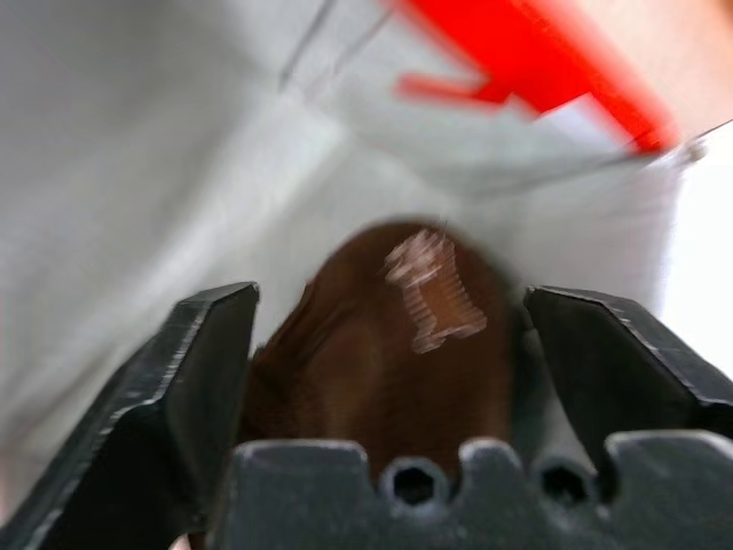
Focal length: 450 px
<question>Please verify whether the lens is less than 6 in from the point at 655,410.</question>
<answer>Yes.</answer>
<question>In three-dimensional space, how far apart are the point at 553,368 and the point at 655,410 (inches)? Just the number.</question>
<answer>1.2</answer>
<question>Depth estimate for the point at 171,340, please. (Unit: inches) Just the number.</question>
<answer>2.6</answer>
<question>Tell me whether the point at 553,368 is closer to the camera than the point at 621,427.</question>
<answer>No.</answer>
